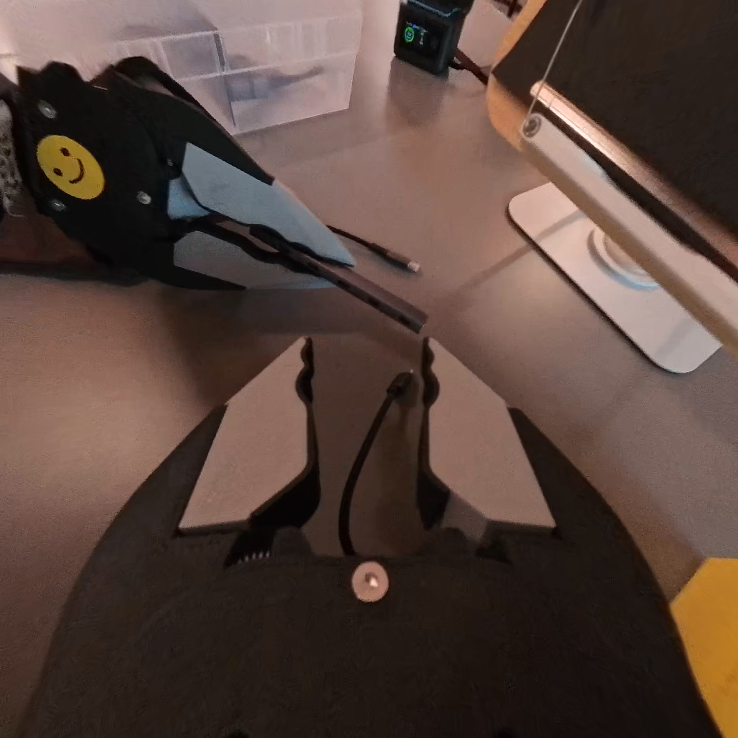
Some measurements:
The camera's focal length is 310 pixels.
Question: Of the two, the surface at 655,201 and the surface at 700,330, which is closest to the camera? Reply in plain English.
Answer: The closer one is the surface at 655,201.

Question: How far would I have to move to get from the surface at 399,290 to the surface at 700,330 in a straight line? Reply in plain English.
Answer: I get 277 mm.

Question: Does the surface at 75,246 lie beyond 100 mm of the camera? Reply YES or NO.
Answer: YES

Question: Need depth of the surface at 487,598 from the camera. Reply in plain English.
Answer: About 48 mm.

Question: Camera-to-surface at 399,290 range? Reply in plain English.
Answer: 260 mm from the camera.

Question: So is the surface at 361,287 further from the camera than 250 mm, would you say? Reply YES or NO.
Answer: NO

